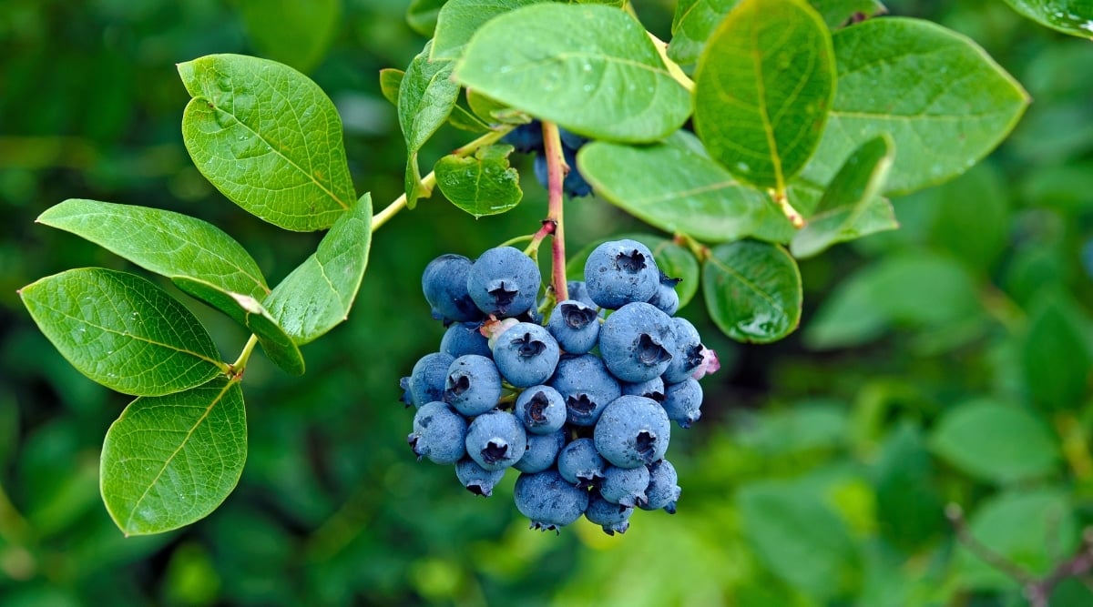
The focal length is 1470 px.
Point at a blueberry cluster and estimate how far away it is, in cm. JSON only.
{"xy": [557, 384], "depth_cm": 29.2}
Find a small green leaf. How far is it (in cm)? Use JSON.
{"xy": [162, 242], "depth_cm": 28.9}
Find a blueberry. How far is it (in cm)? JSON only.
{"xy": [636, 342], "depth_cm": 28.5}
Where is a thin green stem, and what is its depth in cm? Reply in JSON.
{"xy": [432, 175], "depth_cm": 30.8}
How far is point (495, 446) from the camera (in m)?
0.29
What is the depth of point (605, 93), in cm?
26.1
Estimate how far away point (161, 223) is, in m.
0.29
